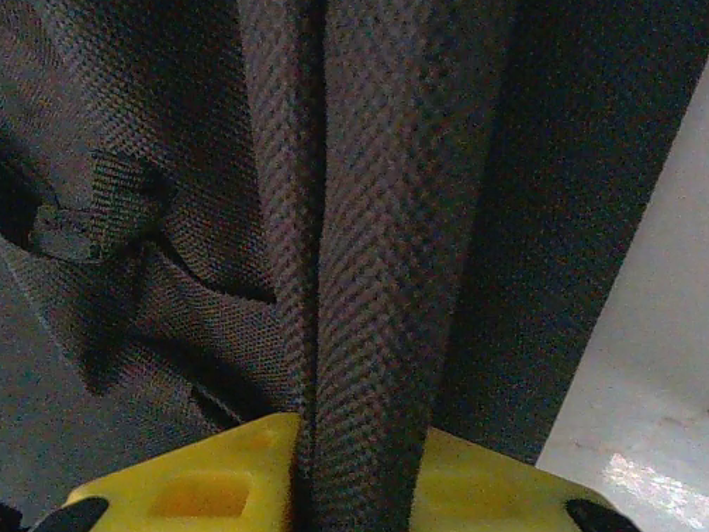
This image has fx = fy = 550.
From where this photo was taken, how far away is the spot at pixel <211, 106> (centimetres)? -> 9.7 centimetres
From where this photo was taken, how far away is the spot at pixel <546, 66> (centimetres)? -> 8.5 centimetres
From where this photo was taken, how far away is the spot at pixel <602, 216> (centimetres)? -> 9.2 centimetres
From where this photo was taken, how far away is the spot at pixel <584, 444> (centimetres)? -> 11.1 centimetres
From where this photo was taken, how far away is the spot at pixel <332, 414> (centimetres)? -> 6.1 centimetres
